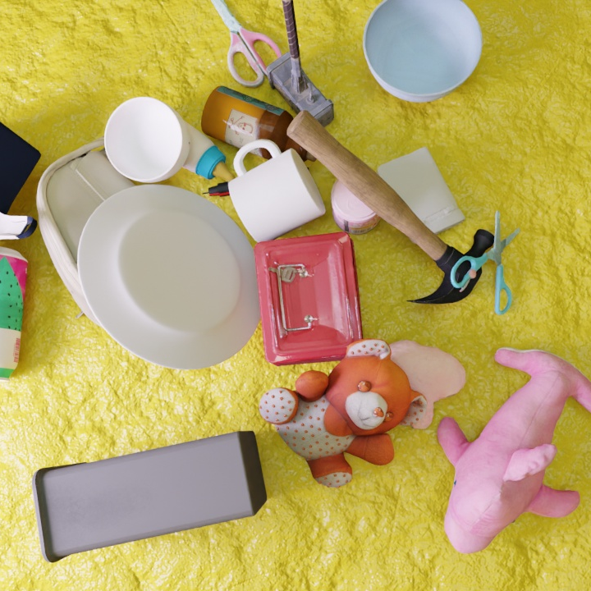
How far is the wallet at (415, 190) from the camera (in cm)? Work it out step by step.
Edge pixels: (399, 157), (440, 232)
True size ≈ 11.2 cm
Size in pixels = √((440 − 399)² + (232 − 157)²) = 85 px
Focal length ≈ 750 px
Depth = focal length × true size / size in pixels = 750 × 11.2 / 85 = 98.8 cm
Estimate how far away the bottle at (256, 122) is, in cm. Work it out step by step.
Edge pixels: (202, 113), (312, 157)
True size ≈ 15.6 cm
Size in pixels = √((312 − 202)² + (157 − 113)²) = 118 px
Depth = focal length × true size / size in pixels = 750 × 15.6 / 118 = 99.2 cm
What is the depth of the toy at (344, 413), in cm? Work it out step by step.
Edge pixels: (288, 447), (408, 379)
True size ≈ 16.3 cm
Size in pixels = √((408 − 288)² + (447 − 379)²) = 138 px
Depth = focal length × true size / size in pixels = 750 × 16.3 / 138 = 88.6 cm
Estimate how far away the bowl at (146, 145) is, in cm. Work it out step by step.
Edge pixels: (103, 137), (189, 137)
True size ≈ 10.9 cm
Size in pixels = 189 − 103 = 86 px
Depth = focal length × true size / size in pixels = 750 × 10.9 / 86 = 95.1 cm
